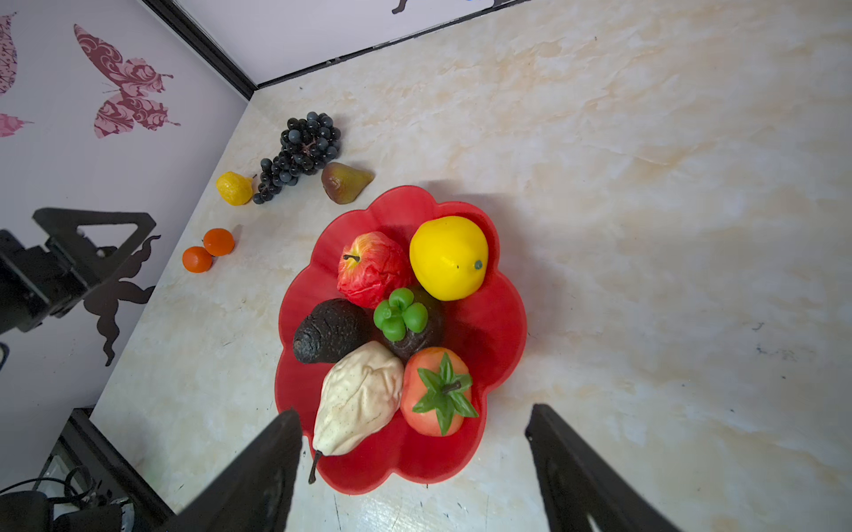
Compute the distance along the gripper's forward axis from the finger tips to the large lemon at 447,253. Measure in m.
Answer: 0.144 m
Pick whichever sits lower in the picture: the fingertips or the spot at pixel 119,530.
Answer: the spot at pixel 119,530
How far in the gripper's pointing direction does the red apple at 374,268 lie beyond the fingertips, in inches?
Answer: 7.0 in
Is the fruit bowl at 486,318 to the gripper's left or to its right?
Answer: right
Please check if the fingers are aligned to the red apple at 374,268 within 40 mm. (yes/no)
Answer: no
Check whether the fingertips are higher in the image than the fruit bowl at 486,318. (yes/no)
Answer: no
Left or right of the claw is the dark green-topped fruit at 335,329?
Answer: left
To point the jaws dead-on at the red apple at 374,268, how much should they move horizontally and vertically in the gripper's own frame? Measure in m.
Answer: 0.040 m left, 0.045 m down
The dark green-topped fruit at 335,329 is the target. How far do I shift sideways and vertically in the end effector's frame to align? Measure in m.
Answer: 0.075 m left, 0.092 m down
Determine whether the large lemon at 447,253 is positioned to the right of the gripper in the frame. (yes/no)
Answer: yes
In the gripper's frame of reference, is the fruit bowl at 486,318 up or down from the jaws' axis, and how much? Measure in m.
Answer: 0.074 m down
